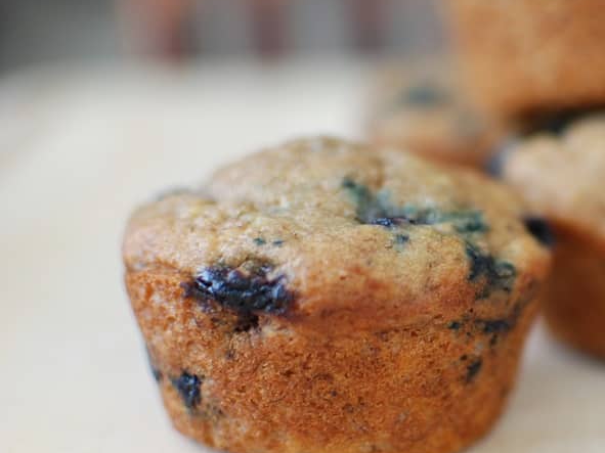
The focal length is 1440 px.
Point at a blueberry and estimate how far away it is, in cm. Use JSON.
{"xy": [242, 291], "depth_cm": 22.2}
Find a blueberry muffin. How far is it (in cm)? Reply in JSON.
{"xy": [335, 304], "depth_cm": 22.0}
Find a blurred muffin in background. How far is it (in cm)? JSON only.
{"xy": [430, 115], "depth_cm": 35.9}
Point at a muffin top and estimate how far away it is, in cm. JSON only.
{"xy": [342, 238], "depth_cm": 22.5}
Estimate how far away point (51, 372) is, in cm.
27.3
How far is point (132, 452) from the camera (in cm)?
24.4
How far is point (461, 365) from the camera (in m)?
0.238
